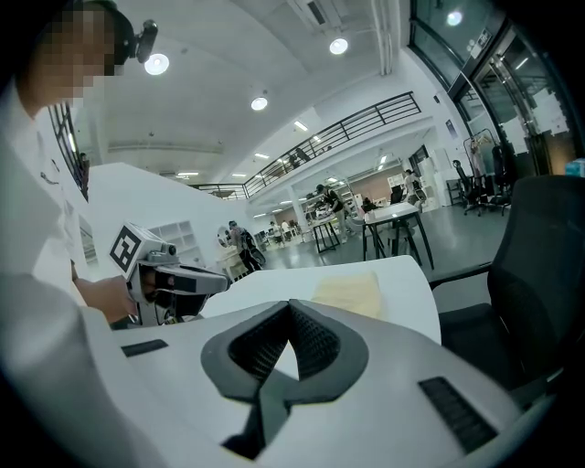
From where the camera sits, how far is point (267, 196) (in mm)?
5999

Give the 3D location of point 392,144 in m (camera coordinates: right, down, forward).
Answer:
(3.544, -2.959, 3.650)

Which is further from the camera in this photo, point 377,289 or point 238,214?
point 238,214

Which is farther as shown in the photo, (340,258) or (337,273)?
(340,258)

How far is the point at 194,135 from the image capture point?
471.1cm

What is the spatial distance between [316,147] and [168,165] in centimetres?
746.6

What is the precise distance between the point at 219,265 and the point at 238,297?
2890mm

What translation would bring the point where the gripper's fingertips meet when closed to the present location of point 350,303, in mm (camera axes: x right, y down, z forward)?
(193, 166, 267)

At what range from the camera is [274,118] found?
15.806 feet

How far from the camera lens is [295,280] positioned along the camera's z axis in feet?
2.498

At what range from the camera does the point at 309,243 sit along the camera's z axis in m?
5.208

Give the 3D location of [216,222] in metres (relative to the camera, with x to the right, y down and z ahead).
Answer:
(-1.999, -0.227, 3.524)

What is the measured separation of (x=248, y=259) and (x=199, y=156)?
658.1 centimetres

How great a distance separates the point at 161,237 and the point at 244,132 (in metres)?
5.628

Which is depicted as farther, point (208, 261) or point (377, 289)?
point (208, 261)

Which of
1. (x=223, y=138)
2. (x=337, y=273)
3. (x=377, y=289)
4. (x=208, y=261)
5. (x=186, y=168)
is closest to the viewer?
(x=377, y=289)

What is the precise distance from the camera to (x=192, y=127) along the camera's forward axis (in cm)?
424.6

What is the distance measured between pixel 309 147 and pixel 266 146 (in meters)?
3.308

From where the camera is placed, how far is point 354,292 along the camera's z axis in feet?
1.318

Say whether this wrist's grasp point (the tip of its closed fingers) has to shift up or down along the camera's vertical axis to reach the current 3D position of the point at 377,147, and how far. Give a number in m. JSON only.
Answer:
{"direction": "up", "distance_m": 2.792}

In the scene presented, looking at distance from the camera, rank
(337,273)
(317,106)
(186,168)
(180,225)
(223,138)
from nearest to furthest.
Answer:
(337,273), (180,225), (317,106), (223,138), (186,168)

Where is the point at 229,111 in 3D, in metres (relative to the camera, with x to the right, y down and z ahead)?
(-2.315, -4.635, 4.155)

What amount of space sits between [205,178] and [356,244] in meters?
9.443

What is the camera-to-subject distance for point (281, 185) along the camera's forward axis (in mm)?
5472

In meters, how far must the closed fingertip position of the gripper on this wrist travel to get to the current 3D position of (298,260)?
3.581

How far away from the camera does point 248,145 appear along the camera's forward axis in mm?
6270

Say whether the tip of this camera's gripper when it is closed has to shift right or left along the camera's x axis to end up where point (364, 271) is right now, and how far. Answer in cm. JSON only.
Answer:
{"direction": "right", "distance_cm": 35.2}
